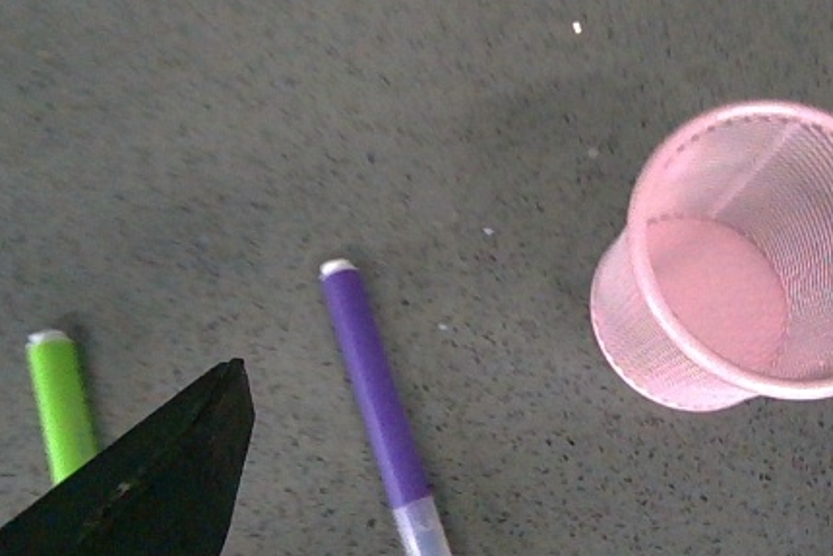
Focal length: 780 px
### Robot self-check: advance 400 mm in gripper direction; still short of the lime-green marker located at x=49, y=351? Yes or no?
no

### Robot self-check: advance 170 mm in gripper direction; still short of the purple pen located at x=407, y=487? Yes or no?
no

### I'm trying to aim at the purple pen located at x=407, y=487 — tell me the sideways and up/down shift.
Needs 36 mm to the left and 152 mm down to point at the purple pen located at x=407, y=487.

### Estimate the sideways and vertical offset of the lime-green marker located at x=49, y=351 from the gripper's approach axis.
Aligning the claw with the lime-green marker located at x=49, y=351 in gripper coordinates takes 175 mm to the left and 118 mm down.

